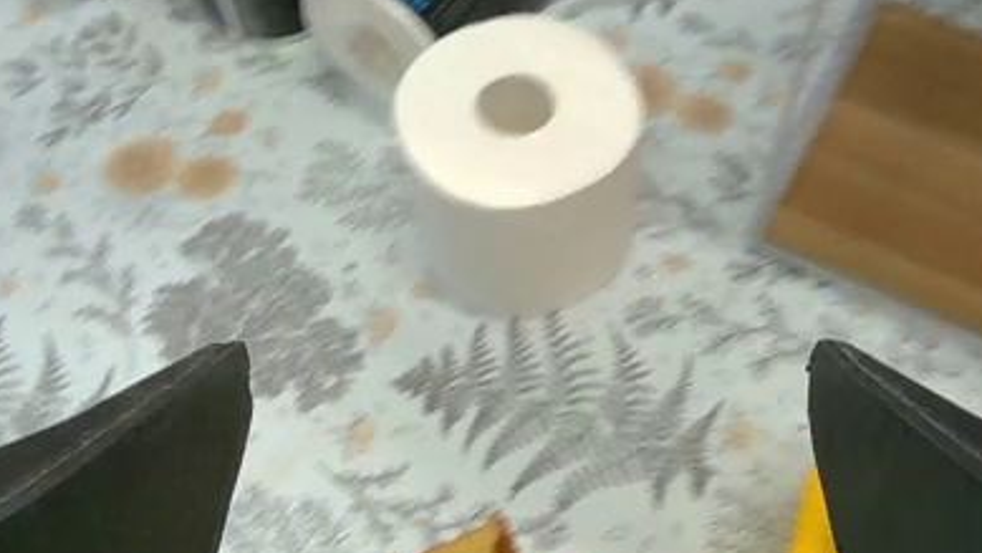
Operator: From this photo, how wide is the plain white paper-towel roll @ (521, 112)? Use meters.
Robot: I'd say 0.100 meters.
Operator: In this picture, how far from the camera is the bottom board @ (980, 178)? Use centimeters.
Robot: It's roughly 52.1 centimeters from the lens.
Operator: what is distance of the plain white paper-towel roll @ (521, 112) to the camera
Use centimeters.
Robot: The camera is 45.6 centimeters from the plain white paper-towel roll @ (521, 112).
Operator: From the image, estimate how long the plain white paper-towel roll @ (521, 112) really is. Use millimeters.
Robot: 142 millimeters, roughly.
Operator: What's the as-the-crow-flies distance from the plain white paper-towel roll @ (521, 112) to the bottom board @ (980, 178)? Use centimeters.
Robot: Just about 25.1 centimeters.
